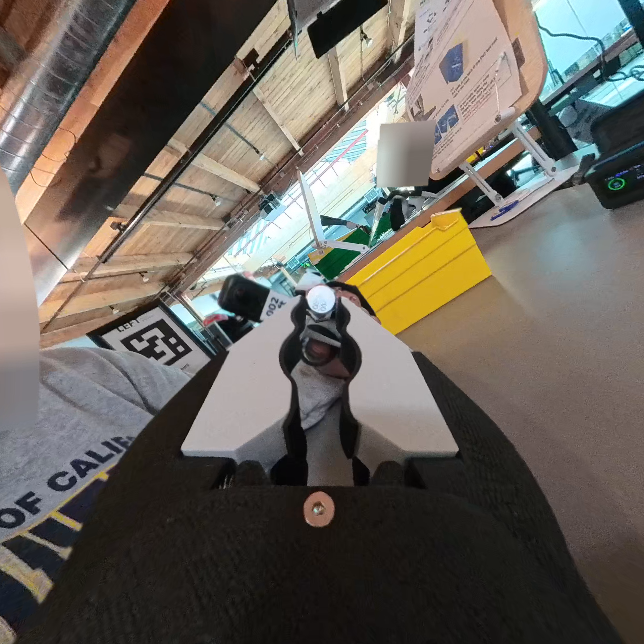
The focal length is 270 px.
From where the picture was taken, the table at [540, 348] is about 8.1 in away.
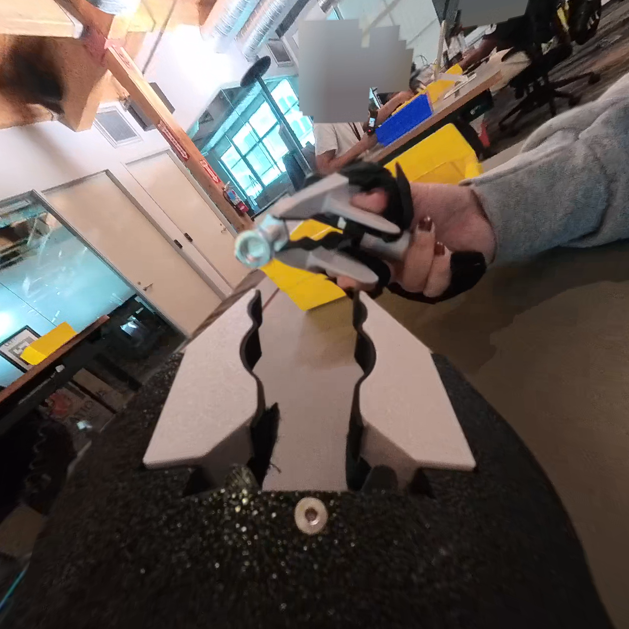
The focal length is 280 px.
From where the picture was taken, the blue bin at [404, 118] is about 59.9 in away.
